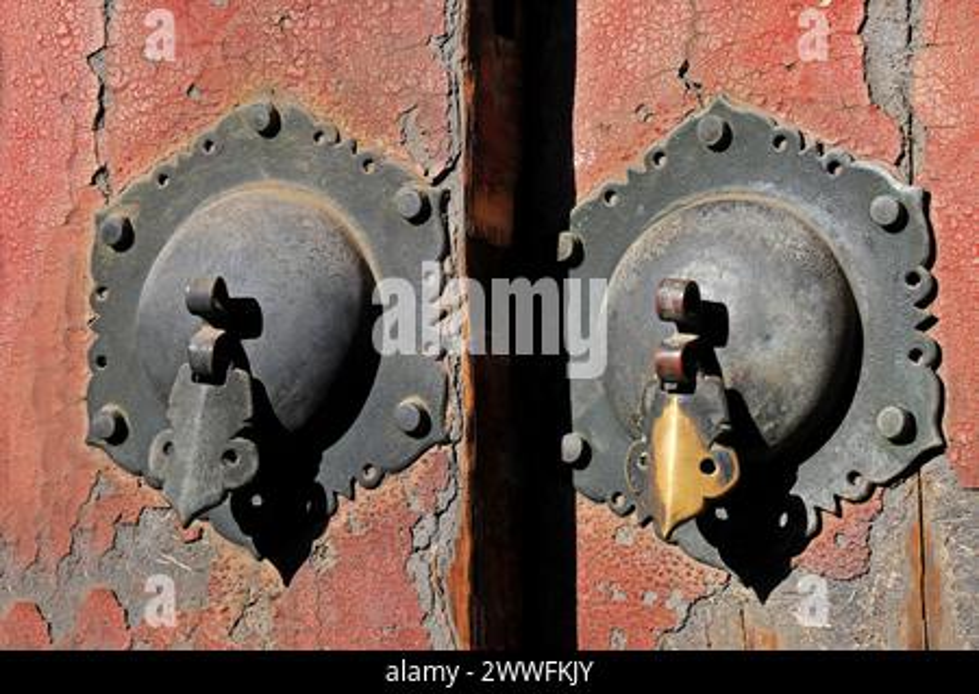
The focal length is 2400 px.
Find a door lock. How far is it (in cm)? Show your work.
Pixel: (751, 338)
Edge pixels: (729, 564), (769, 120)
Apparent span = √((769 − 729)² + (564 − 120)²) = 446 px
Actual span ≈ 17.0 cm
Distance from the camera = focal length × actual span / apparent span = 2400 × 17.0 / 446 = 91.5 cm
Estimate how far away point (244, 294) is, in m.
0.945
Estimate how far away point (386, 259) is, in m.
0.951
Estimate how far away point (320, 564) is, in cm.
94.8
